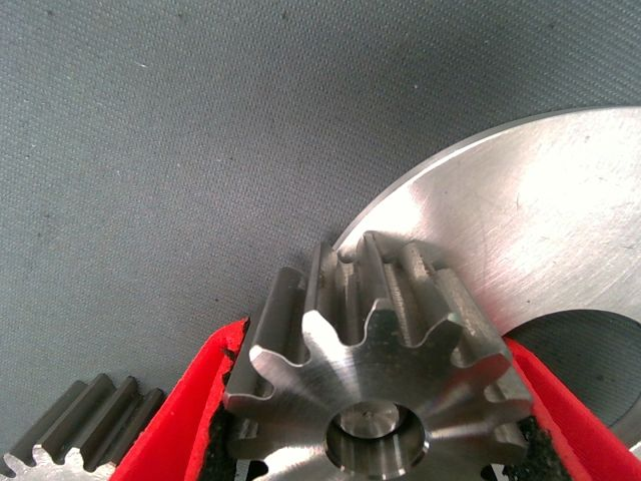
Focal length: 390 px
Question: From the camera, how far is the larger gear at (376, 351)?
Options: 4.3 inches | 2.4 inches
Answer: 2.4 inches

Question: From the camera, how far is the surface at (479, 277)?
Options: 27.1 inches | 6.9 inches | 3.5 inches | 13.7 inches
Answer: 3.5 inches

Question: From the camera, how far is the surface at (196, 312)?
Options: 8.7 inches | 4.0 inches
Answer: 4.0 inches

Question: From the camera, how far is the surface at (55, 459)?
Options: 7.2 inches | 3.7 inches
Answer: 3.7 inches

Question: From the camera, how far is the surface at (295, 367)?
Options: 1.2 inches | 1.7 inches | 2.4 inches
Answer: 2.4 inches

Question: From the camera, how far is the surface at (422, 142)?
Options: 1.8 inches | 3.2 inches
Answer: 3.2 inches

